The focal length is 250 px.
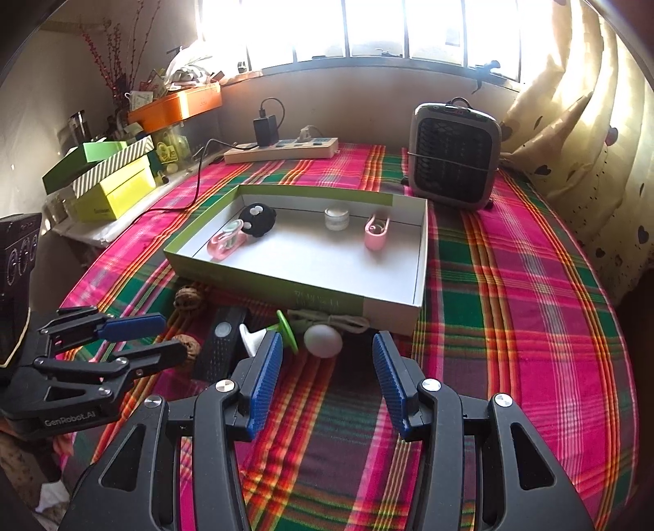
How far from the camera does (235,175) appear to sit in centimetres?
44.5

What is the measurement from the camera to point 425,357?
0.160 m

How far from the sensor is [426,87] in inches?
16.26

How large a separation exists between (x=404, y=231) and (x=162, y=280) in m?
0.274

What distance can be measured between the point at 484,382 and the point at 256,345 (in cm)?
15.8

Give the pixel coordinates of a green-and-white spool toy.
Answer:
[286, 332]

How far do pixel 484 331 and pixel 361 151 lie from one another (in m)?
0.438

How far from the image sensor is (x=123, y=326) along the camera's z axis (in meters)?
0.139

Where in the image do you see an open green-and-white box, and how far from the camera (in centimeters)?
[393,302], 15.2 centimeters

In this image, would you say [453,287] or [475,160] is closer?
[453,287]

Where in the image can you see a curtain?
(581, 102)

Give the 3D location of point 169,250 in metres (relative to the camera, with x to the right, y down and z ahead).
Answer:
(-0.159, -0.024, 0.220)

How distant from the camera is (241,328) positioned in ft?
0.511

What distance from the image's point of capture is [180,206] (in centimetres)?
36.8

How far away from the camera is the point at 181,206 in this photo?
368mm

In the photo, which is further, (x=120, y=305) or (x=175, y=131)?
(x=175, y=131)

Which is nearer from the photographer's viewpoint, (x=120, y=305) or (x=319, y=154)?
(x=120, y=305)

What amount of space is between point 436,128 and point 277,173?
0.910ft

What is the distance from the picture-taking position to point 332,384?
0.503 feet

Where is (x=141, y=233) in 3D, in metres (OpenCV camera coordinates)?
(-0.299, -0.066, 0.326)

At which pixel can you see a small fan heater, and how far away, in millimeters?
[454,161], 252 millimeters
